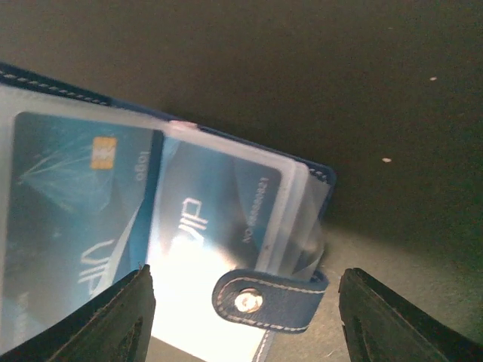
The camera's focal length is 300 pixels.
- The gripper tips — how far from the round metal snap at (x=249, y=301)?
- 13 millimeters
